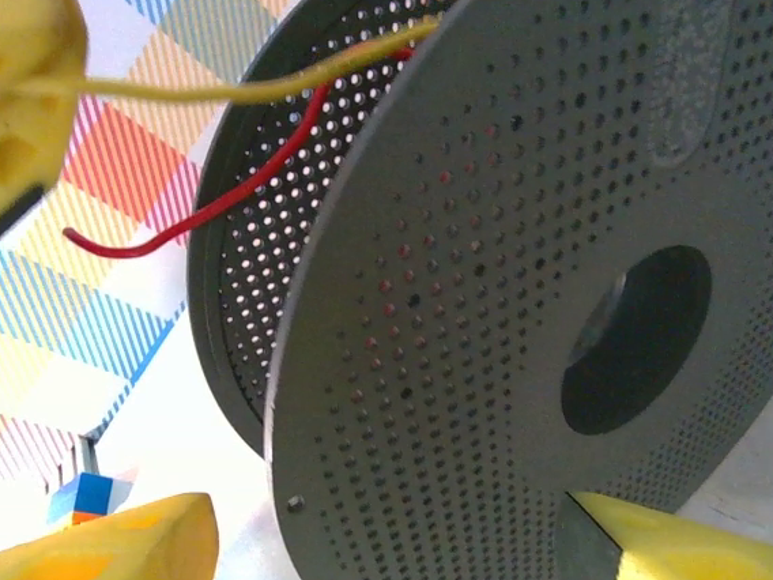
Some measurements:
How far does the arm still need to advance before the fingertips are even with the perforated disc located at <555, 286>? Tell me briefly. That'd be 3.8 cm.
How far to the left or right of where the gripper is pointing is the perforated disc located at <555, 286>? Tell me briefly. Estimate: 3.6 cm to the right.
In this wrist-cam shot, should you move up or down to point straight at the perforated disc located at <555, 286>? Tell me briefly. I'd say up.
